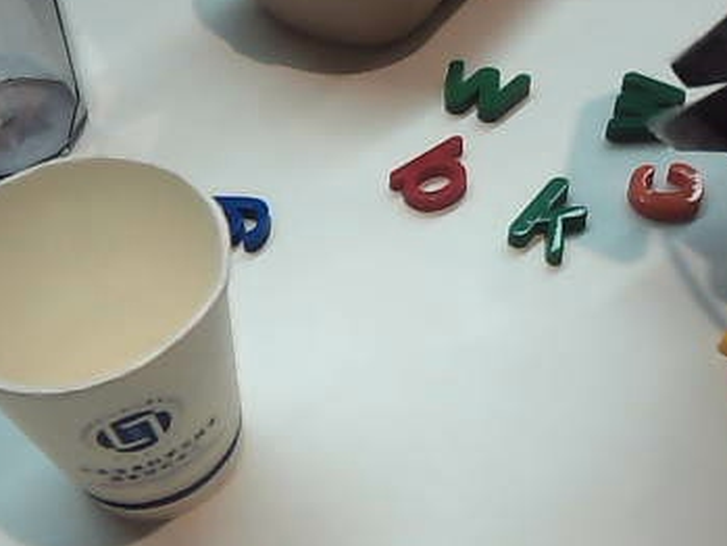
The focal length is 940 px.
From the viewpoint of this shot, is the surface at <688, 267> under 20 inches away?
Yes.
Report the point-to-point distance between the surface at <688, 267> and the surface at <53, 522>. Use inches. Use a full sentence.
Taking depth into account, the surface at <688, 267> and the surface at <53, 522> are 8.4 inches apart.
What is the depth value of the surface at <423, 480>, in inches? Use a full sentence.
The surface at <423, 480> sits 10.6 inches from the camera.
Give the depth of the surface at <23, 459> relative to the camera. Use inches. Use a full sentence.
Measured from the camera, the surface at <23, 459> is 11.1 inches away.
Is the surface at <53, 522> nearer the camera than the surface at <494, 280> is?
Yes.
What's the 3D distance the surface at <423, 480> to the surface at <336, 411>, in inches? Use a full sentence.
distance from the surface at <423, 480> to the surface at <336, 411> is roughly 1.4 inches
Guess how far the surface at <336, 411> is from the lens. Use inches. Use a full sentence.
By my estimate, the surface at <336, 411> is 11.3 inches from the camera.
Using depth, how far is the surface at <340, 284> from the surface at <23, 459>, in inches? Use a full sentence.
The distance from the surface at <340, 284> to the surface at <23, 459> is 4.6 inches.
